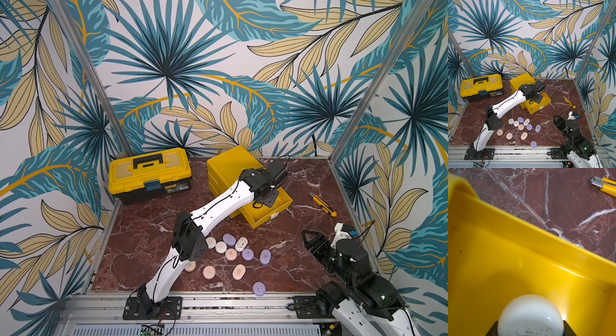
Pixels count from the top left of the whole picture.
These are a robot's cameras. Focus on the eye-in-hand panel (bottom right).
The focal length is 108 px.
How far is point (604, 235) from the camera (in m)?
0.272
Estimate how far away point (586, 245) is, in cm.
27.2
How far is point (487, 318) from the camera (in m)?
0.115
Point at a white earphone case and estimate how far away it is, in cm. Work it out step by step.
Position in the image: (530, 328)
Opposite edges: (497, 327), (564, 327)
Size in pixels = 564 - 497 = 67 px
True size ≈ 4.7 cm
Depth = focal length * true size / size in pixels = 108 * 4.7 / 67 = 7.6 cm
